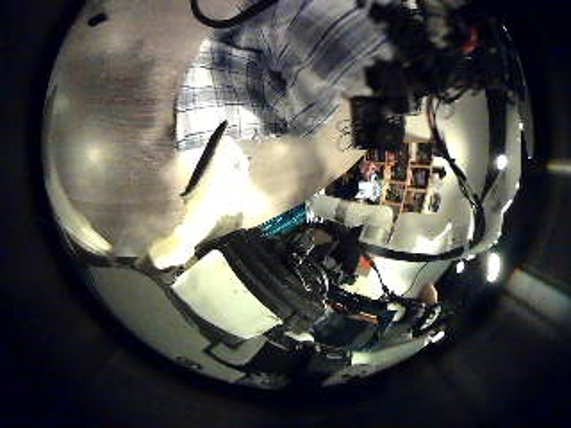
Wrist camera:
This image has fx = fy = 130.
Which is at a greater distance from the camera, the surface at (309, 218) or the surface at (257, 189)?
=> surface at (309, 218)
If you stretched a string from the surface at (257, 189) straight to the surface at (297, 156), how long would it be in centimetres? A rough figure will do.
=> 13
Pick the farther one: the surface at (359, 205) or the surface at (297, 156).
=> surface at (359, 205)
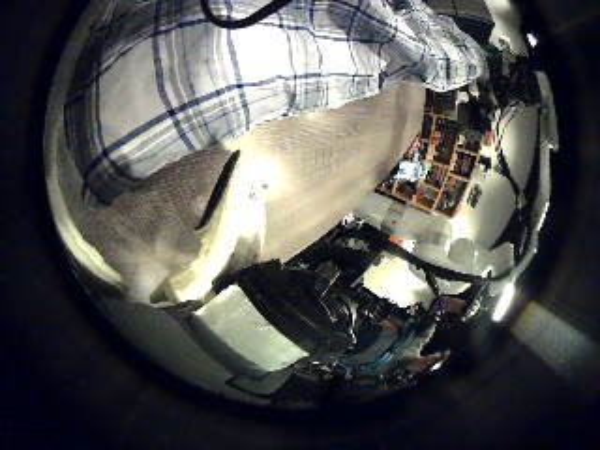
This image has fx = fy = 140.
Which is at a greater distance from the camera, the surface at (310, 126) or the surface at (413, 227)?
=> surface at (413, 227)
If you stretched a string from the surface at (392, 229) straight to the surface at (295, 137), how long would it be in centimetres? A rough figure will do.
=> 38
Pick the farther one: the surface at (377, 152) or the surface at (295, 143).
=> surface at (377, 152)
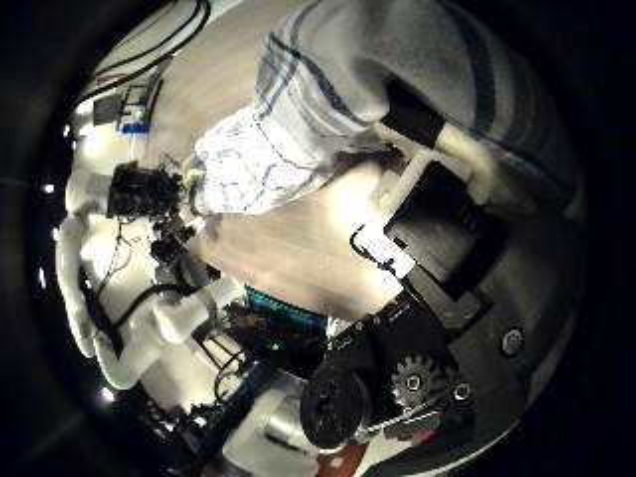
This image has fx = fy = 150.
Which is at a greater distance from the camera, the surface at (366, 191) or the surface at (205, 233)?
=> surface at (205, 233)
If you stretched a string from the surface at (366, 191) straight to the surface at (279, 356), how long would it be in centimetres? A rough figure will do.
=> 52
